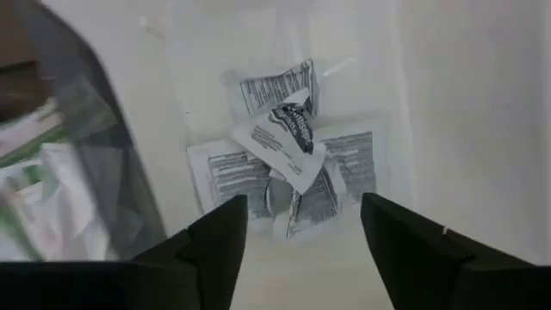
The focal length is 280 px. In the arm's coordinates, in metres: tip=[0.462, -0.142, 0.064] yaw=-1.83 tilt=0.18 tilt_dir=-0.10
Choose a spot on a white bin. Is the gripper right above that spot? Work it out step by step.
White bin: at (433, 63)
Going straight down, the gripper lands at: (298, 177)
Error right in the picture ≈ 0.072 m
Error up in the picture ≈ 0.060 m
Picture right, in the arm's axes = (cos(yaw), sin(yaw)) = (cos(-1.83), sin(-1.83)) = (-0.256, -0.967)
Picture up, in the arm's axes = (-sin(yaw), cos(yaw)) = (0.967, -0.256)
Move = error right * picture right + error up * picture up = 0.072 * (-0.256, -0.967) + 0.060 * (0.967, -0.256) = (0.040, -0.085) m
Target = tip + move = (0.462, -0.142) + (0.040, -0.085) = (0.502, -0.227) m
Length of the move = sqrt(0.040^2 + (-0.085)^2) = 0.094 m
Lined up (within 0.02 m)? 0.094 >= 0.02, so no
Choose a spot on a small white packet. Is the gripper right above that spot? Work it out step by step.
Small white packet: at (274, 134)
Going straight down, the gripper lands at: (298, 177)
Error right in the picture ≈ -0.012 m
Error up in the picture ≈ 0.023 m
Picture right, in the arm's axes = (cos(yaw), sin(yaw)) = (cos(-1.83), sin(-1.83)) = (-0.256, -0.967)
Picture up, in the arm's axes = (-sin(yaw), cos(yaw)) = (0.967, -0.256)
Move = error right * picture right + error up * picture up = -0.012 * (-0.256, -0.967) + 0.023 * (0.967, -0.256) = (0.025, 0.006) m
Target = tip + move = (0.462, -0.142) + (0.025, 0.006) = (0.487, -0.136) m
Length of the move = sqrt(0.025^2 + 0.006^2) = 0.026 m
Lined up (within 0.02 m)? 0.026 >= 0.02, so no
